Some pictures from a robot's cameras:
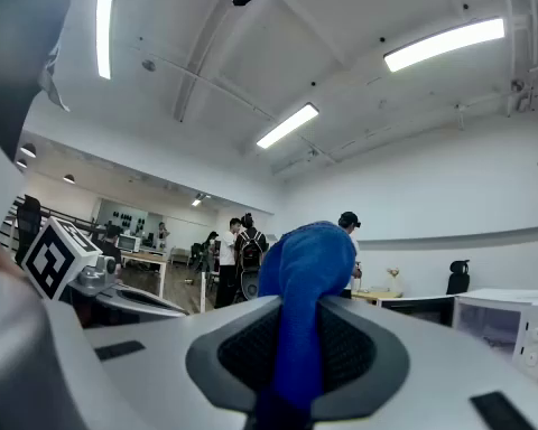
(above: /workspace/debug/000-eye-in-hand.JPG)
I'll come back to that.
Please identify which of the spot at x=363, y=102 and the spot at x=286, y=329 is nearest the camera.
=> spot at x=286, y=329
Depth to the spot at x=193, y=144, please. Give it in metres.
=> 3.21
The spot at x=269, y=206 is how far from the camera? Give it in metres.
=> 4.17
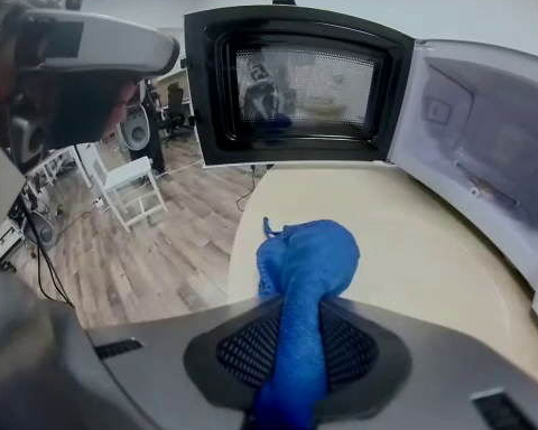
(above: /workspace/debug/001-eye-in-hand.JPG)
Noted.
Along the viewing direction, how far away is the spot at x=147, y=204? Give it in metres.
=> 1.64
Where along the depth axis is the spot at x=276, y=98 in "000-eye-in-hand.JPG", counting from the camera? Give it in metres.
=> 2.35
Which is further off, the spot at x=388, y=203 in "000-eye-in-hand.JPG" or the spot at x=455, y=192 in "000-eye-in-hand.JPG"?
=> spot at x=388, y=203 in "000-eye-in-hand.JPG"
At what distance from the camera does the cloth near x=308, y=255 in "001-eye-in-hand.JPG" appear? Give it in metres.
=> 0.11
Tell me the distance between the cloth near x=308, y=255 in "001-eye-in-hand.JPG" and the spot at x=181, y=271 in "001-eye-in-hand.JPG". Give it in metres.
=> 1.18
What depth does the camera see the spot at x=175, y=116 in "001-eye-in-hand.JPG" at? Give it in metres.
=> 3.09
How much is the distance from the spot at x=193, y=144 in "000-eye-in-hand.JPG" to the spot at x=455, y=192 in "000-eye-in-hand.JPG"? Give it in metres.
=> 4.42
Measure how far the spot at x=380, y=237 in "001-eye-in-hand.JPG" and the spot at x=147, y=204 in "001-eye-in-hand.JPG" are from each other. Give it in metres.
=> 2.05
